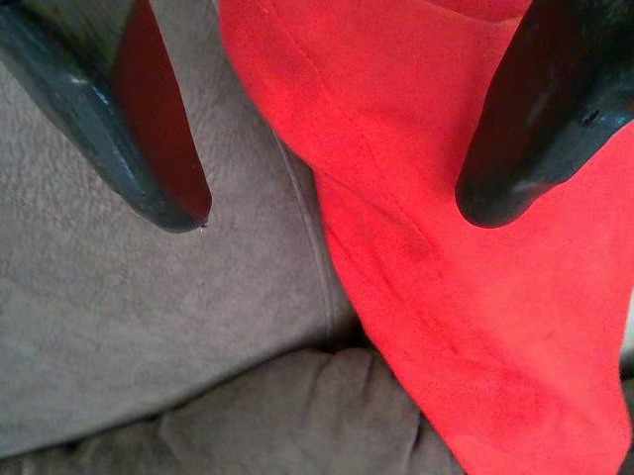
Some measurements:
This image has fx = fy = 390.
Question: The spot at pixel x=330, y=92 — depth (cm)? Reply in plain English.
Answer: The z-distance from the camera to the spot at pixel x=330, y=92 is 10.6 centimeters.

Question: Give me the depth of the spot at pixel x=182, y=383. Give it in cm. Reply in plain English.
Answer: The distance from the camera to the spot at pixel x=182, y=383 is 23.9 centimeters.

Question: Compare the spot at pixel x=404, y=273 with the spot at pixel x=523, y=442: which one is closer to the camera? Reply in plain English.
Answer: When the spot at pixel x=404, y=273 and the spot at pixel x=523, y=442 are compared by distance to the camera, the closer is the spot at pixel x=404, y=273.

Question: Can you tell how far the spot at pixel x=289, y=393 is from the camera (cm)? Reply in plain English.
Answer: Relative to the camera, the spot at pixel x=289, y=393 sits at a depth of 21.8 centimeters.

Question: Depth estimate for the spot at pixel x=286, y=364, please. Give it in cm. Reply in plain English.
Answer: The z-distance from the camera to the spot at pixel x=286, y=364 is 23.3 centimeters.

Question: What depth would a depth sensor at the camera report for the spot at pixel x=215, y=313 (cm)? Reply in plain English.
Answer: The spot at pixel x=215, y=313 sits 22.0 centimeters from the camera.

